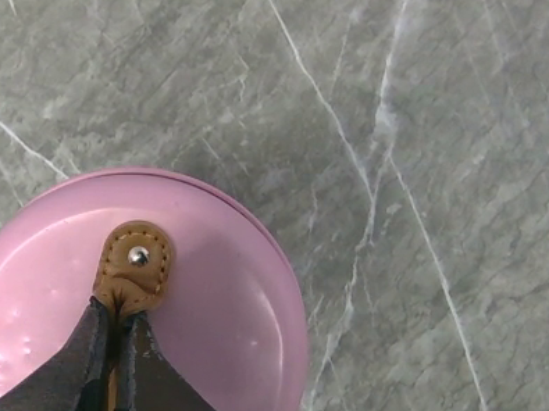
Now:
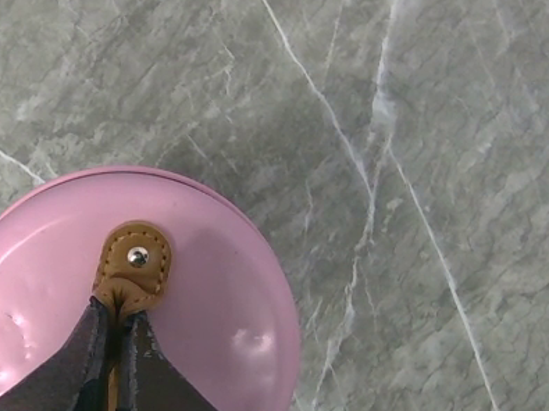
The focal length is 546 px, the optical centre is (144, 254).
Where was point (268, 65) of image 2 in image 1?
[280, 76]
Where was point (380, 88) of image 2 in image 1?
[383, 100]
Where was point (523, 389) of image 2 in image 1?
[509, 386]
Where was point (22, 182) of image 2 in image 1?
[46, 176]
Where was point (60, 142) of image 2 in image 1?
[83, 140]
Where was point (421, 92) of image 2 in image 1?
[421, 106]
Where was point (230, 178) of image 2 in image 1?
[240, 179]
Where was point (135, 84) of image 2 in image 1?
[155, 88]
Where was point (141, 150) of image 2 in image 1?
[158, 150]
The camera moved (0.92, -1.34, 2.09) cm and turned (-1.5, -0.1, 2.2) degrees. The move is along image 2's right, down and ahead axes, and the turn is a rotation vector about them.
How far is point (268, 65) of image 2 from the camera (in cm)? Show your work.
Match in image 1: (280, 76)
Lens distortion: small
With the camera's turn undone = (280, 76) rotated by (1.5, 0.1, -2.2) degrees = (275, 55)
Shift in y = 55 - 65 = -10 px
Pixels from centre = 55 - 254 = -199 px
Depth = (focal length * move down - pixels from centre * move ahead) / shift = (546 * (-1.34) - (-199) * 2.09) / (-10) = (-731.64 - (-415.91)) / (-10) = -315.73 / (-10) = 31.6 cm
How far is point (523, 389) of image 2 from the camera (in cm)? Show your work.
Match in image 1: (509, 386)
Lens distortion: too large to triangulate
Depth by eye ~ 30.9 cm
